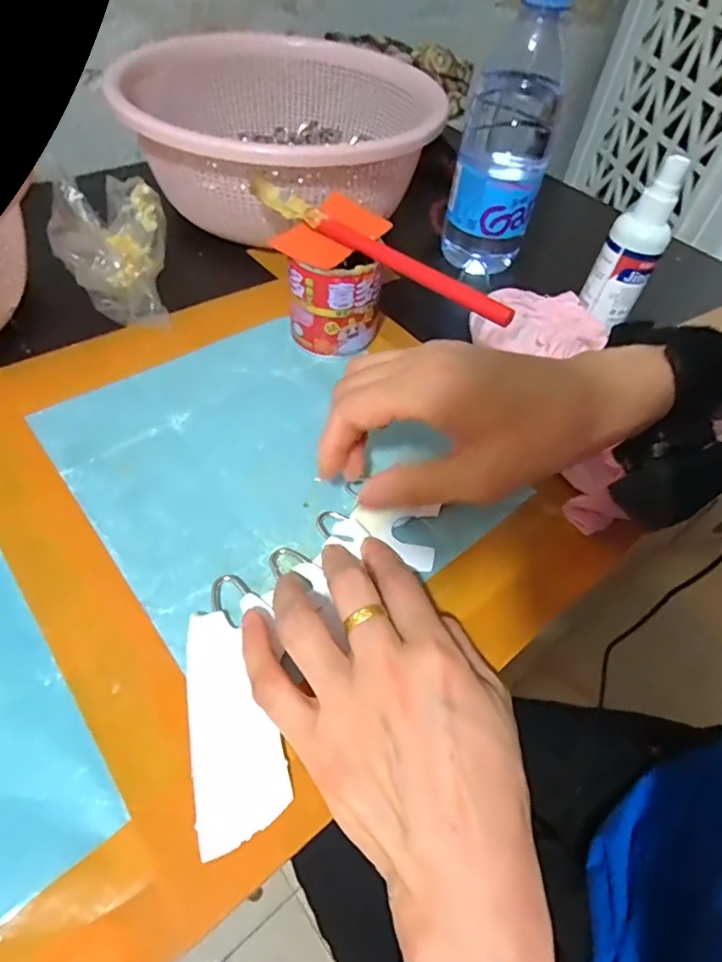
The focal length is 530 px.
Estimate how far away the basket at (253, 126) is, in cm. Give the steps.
Edges: (105, 98), (447, 98)
True span ≈ 31.5 cm
Span in the image = 447 - 105 = 342 px
Depth = focal length * true span / span in the image = 530 * 31.5 / 342 = 48.8 cm
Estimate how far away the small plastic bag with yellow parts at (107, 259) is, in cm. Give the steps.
Edges: (111, 175), (111, 320)
True span ≈ 10.6 cm
Span in the image = 320 - 175 = 145 px
Depth = focal length * true span / span in the image = 530 * 10.6 / 145 = 38.7 cm
